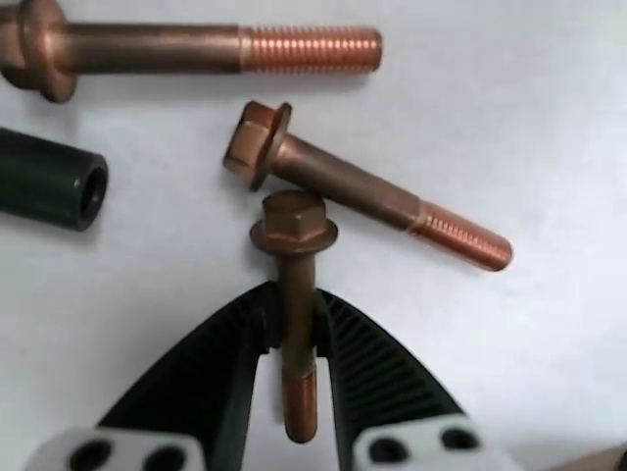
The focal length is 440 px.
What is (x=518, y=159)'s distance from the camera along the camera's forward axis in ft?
0.364

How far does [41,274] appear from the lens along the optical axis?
0.386 feet

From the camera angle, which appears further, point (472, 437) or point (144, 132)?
point (144, 132)

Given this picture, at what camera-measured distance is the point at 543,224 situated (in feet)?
0.382

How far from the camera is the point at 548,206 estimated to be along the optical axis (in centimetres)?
11.5

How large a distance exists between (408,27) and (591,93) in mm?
47

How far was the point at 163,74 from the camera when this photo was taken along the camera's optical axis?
0.096 metres

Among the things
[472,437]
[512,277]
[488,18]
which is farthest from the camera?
[512,277]

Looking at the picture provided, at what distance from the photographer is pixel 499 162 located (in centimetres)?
11.1

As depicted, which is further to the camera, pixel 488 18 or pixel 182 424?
pixel 488 18

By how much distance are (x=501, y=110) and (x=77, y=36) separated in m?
0.094

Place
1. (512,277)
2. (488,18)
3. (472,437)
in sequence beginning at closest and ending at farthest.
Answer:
(472,437) < (488,18) < (512,277)

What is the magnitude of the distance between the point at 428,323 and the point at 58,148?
10.3cm

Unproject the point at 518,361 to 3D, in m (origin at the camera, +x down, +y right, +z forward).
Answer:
(0.037, 0.060, 0.131)

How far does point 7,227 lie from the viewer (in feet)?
0.371

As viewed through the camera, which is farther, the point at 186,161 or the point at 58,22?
the point at 186,161

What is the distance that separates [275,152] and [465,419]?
0.212 ft

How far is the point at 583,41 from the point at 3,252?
15.2 centimetres

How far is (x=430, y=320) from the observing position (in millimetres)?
125

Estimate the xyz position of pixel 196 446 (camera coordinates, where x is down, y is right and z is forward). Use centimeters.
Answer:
(3.5, -1.9, 7.2)

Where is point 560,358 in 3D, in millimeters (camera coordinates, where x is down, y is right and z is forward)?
(36, 73, 131)

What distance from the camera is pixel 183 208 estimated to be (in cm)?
11.3

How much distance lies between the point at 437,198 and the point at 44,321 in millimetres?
111
